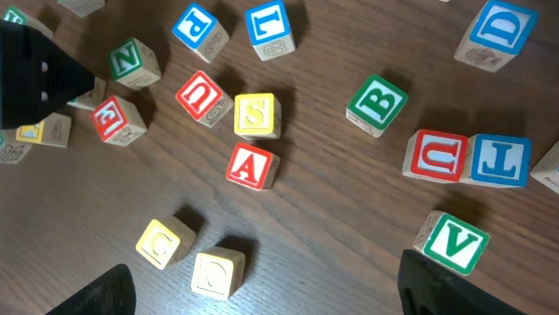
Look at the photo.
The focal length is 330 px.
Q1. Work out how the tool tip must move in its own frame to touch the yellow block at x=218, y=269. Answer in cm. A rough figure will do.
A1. left 3cm, down 10cm and forward 11cm

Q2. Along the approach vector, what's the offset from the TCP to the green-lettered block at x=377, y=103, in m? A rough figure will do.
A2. 0.15m

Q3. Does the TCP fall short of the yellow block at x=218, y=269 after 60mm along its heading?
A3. yes

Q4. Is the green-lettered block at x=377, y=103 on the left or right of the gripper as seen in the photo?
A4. right

